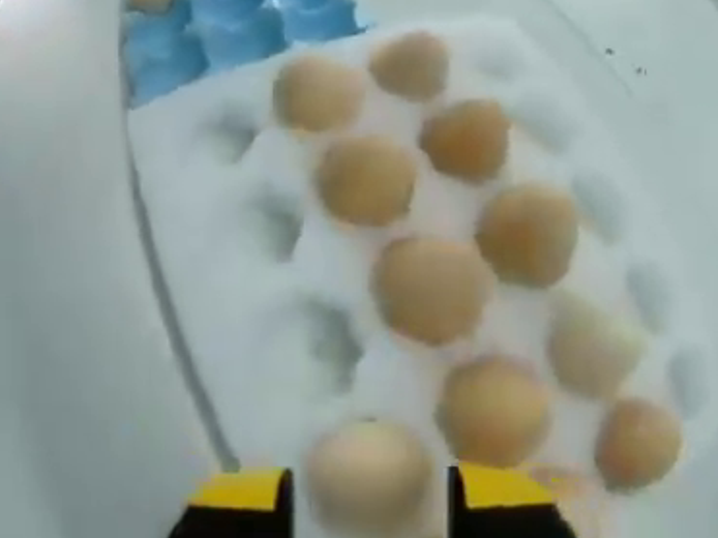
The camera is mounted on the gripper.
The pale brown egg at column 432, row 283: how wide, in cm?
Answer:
Approximately 4.3 cm.
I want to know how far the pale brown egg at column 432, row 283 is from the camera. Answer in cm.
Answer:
Approximately 14.5 cm.
